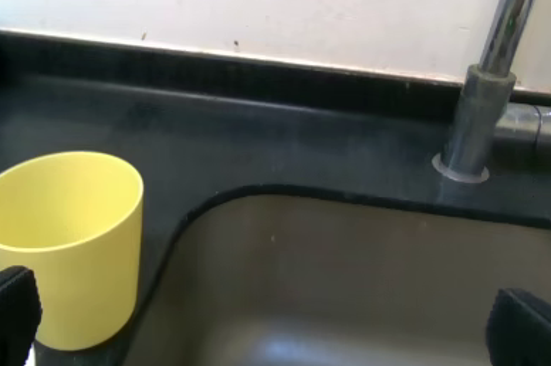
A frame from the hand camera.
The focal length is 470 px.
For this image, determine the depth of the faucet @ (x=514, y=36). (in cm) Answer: 35.2 cm
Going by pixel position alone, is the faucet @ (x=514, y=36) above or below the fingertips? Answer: above
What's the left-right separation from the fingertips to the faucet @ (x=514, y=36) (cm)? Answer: 18.6 cm right
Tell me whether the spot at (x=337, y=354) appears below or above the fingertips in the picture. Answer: below
